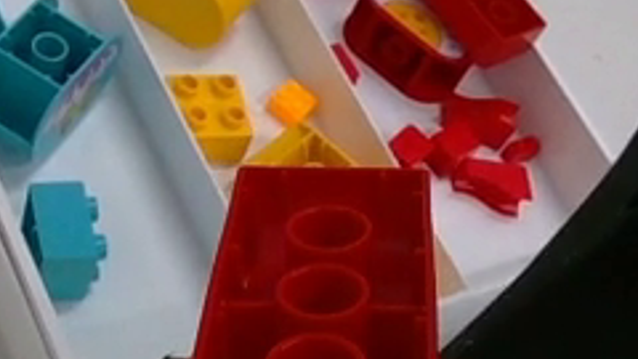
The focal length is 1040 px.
Operator: Give me the width of the teal lego at (59, 227), please. Report lengths in centimetres. No need to be exact.
Robot: 2 centimetres
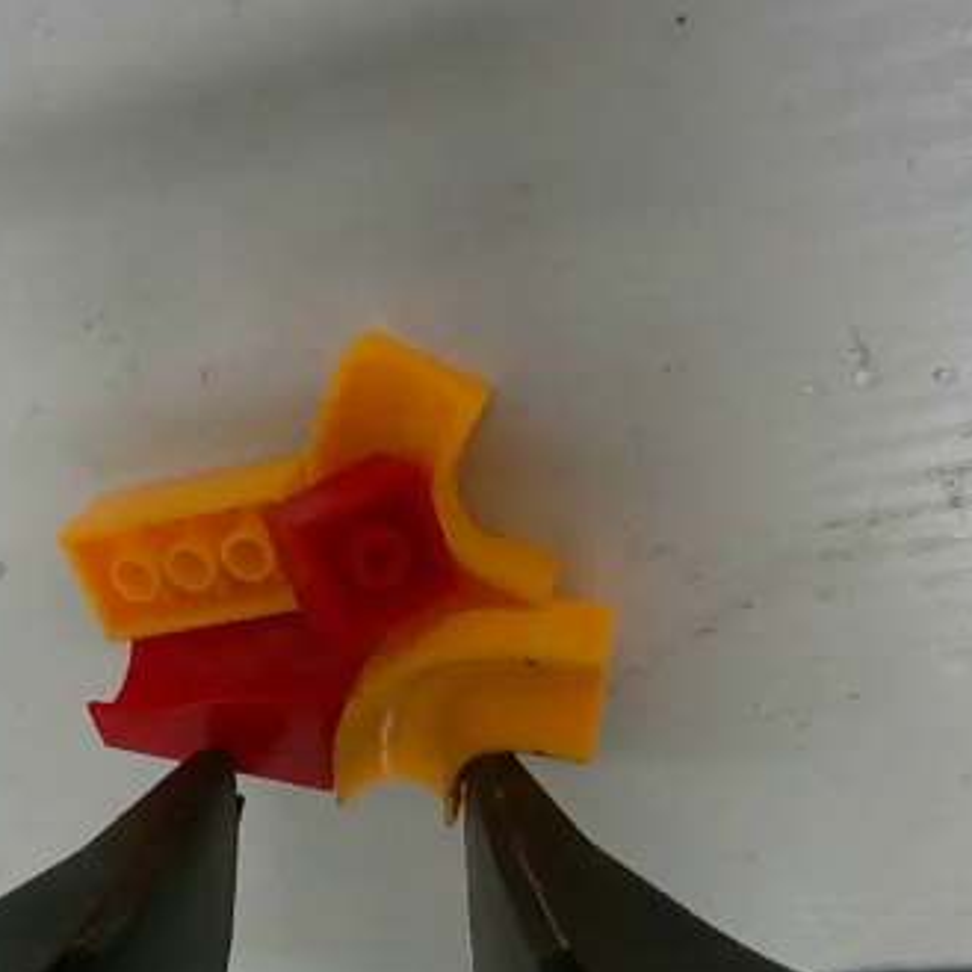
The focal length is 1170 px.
Operator: Give me the width of the glossy red lego at (370, 565), please. Report lengths in centimetres. No need to be exact.
Robot: 2 centimetres
